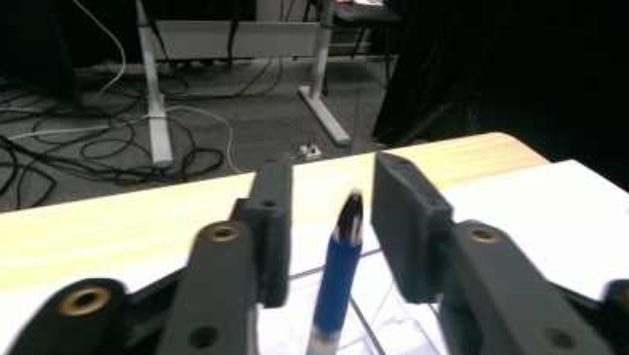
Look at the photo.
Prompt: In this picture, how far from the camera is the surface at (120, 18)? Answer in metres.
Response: 1.59 m

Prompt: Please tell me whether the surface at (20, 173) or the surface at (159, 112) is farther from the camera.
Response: the surface at (159, 112)

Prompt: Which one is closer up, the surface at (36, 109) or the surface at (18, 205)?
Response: the surface at (18, 205)

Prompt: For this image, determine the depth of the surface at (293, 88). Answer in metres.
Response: 1.89 m

